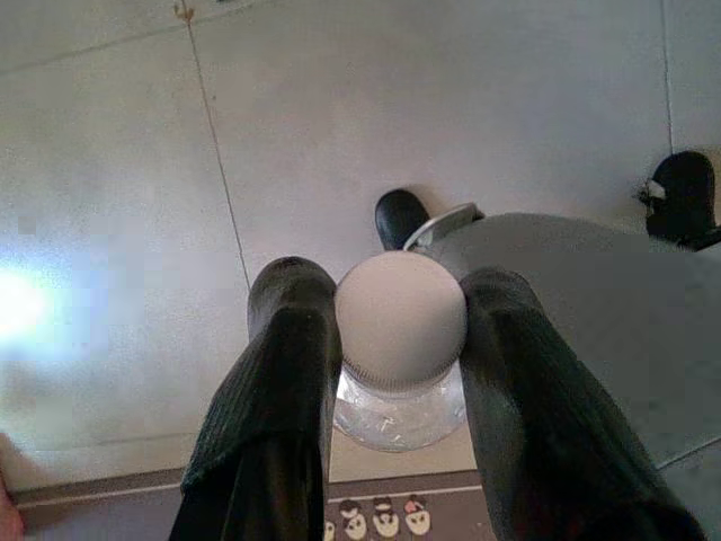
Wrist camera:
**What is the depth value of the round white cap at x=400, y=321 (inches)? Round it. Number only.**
4

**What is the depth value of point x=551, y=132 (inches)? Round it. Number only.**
23

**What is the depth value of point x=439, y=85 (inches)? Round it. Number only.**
23

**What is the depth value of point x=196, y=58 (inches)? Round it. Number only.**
24

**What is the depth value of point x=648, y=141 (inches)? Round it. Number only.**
23

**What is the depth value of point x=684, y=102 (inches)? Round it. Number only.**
22

